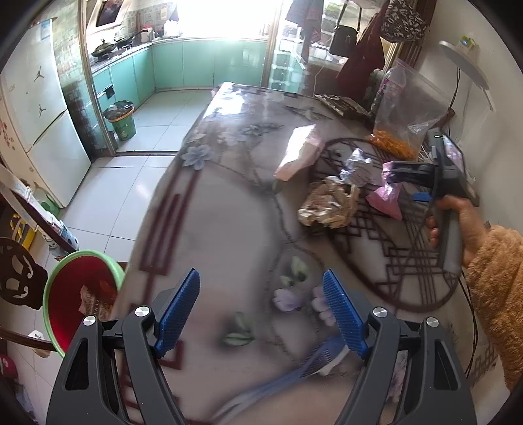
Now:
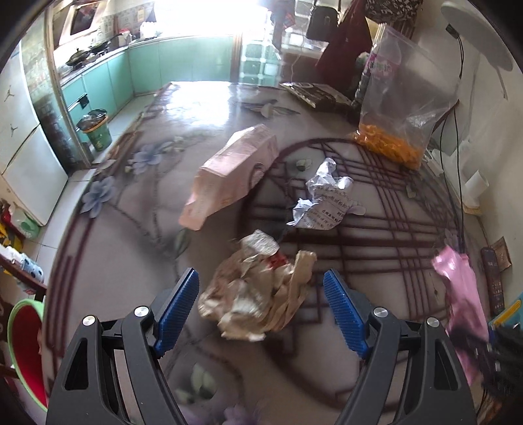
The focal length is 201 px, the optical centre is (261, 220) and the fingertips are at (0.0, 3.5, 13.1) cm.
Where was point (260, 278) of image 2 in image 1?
[339, 192]
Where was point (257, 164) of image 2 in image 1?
[318, 147]
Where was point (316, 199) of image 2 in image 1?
[353, 168]
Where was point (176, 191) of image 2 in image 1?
[265, 159]
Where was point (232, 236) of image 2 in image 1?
[308, 184]
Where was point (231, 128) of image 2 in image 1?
[289, 124]
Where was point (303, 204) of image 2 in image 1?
[344, 172]
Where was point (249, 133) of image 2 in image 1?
[314, 128]
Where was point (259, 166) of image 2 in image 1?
[319, 149]
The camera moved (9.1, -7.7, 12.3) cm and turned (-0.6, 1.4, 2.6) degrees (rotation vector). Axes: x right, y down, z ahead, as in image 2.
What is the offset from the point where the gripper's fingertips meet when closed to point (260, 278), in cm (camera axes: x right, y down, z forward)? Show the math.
Same point in image 1: (339, 192)
Lens distortion: small
Without the rotation = (339, 192) rotated by (0.6, -1.4, -2.6) degrees = (332, 187)
Parallax in y = 187 - 278 = -91 px
Pixels from centre = 187 - 220 = -33 px
Depth = (focal length · move down - pixels from centre · move ahead) / parallax = (201 · (-7.7) - (-33) · 12.3) / (-91) = (-1547.7 - (-405.9)) / (-91) = -1141.8 / (-91) = 12.5 cm
Right of the camera = (x - centre x) · depth / focal length = (260 - 261) · 12.5 / 201 = -0.1 cm
Down from the camera = (y - centre y) · depth / focal length = (278 - 220) · 12.5 / 201 = 3.6 cm
From the fingertips = (right, down, depth) - fingertips = (-0.1, 3.6, 12.5) - (0.0, 3.5, 13.1) = (-0.1, 0.1, -0.6) cm
Between the fingers? yes
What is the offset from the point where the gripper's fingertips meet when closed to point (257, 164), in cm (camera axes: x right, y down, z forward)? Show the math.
Same point in image 1: (318, 147)
Lens distortion: too large to triangulate
Depth ≈ 21.1 cm
Right of the camera = (x - centre x) · depth / focal length = (257 - 261) · 21.1 / 201 = -0.4 cm
Down from the camera = (y - centre y) · depth / focal length = (164 - 220) · 21.1 / 201 = -5.9 cm
From the fingertips = (right, down, depth) - fingertips = (-0.4, -5.9, 21.1) - (0.0, 3.5, 13.1) = (-0.4, -9.4, 8.0) cm
Between the fingers? no
